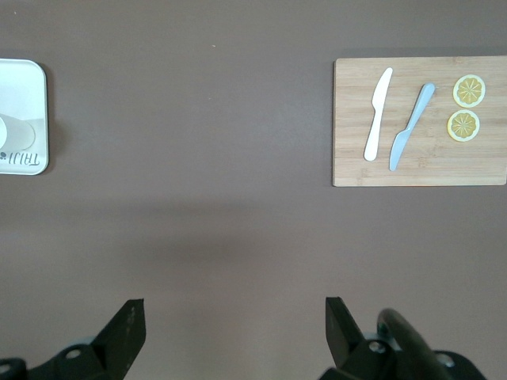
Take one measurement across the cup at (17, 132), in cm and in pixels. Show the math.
Actual size ≈ 6.2 cm
Opposite edges: (17, 119), (17, 150)
Size in pixels = 150 - 119 = 31 px
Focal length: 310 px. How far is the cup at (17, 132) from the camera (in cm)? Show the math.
Depth = focal length · actual size / size in pixels = 310 · 6.2 / 31 = 62.0 cm
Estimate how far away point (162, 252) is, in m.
0.62
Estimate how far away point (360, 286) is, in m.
0.62
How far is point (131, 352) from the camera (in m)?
0.13
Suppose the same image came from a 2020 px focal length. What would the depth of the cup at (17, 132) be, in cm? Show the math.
Depth = focal length · actual size / size in pixels = 2020 · 6.2 / 31 = 404.0 cm
